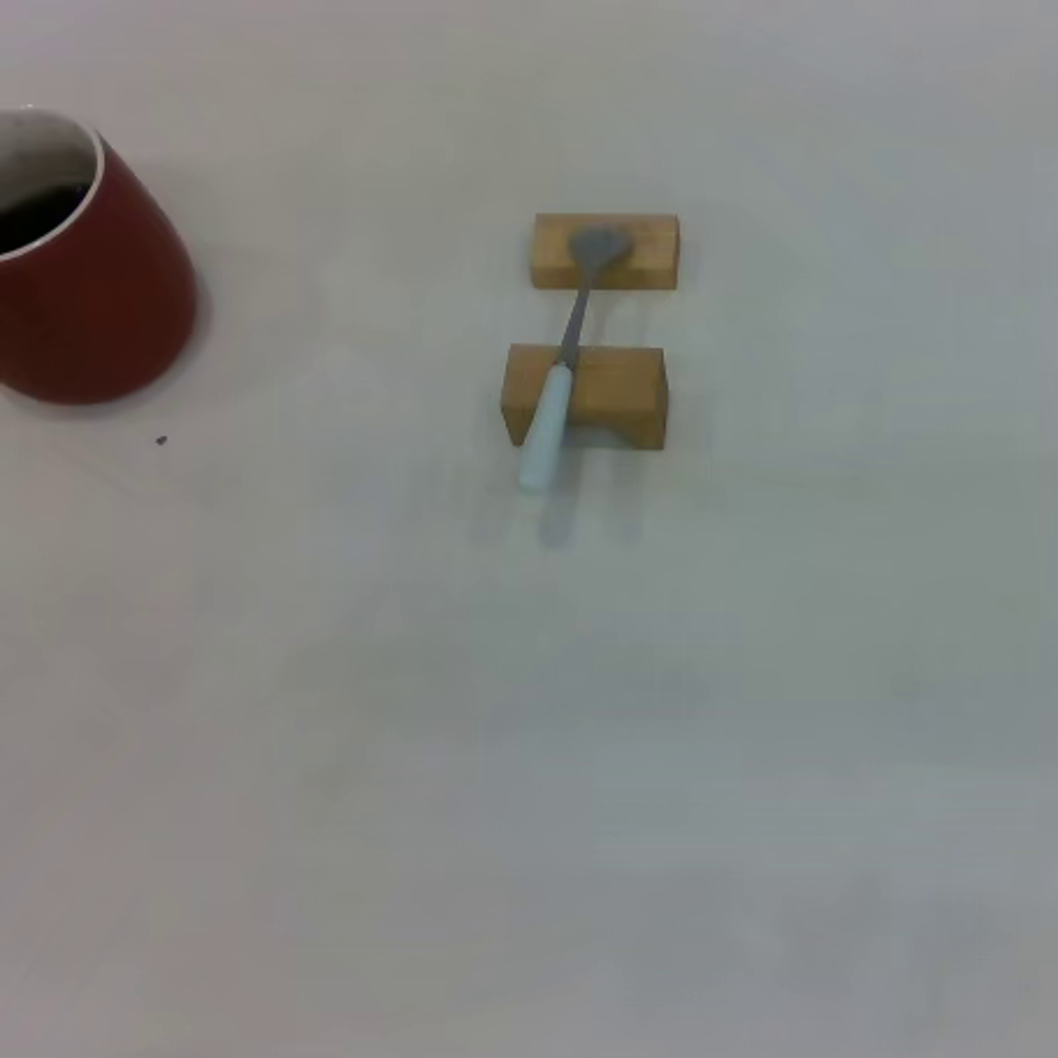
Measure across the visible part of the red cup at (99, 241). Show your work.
Real size ≈ 10.6 cm
Edge pixels: (99, 135), (99, 402)
Size in the image = 402 - 135 = 267 px
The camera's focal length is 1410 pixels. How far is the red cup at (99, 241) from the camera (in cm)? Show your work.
Depth = focal length * real size / size in the image = 1410 * 10.6 / 267 = 56.0 cm
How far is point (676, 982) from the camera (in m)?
0.46
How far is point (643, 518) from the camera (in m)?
0.54
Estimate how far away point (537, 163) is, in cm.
63.7
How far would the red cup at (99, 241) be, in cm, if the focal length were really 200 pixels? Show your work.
Depth = focal length * real size / size in the image = 200 * 10.6 / 267 = 7.9 cm
